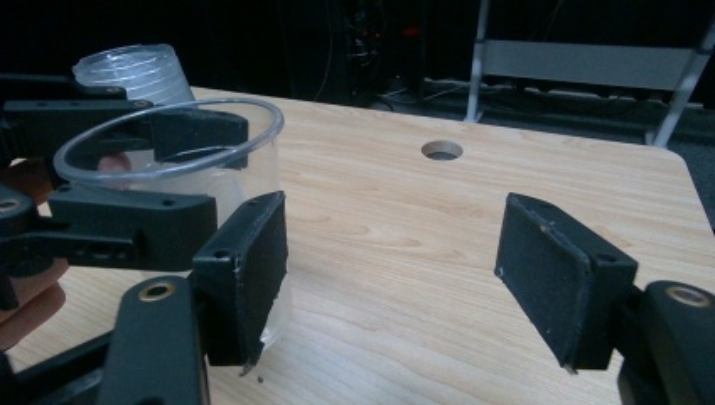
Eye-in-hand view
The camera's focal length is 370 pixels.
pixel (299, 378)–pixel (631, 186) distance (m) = 0.36
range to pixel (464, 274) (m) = 0.29
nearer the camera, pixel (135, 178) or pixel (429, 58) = pixel (135, 178)
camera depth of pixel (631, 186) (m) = 0.37
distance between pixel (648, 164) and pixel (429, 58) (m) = 1.96
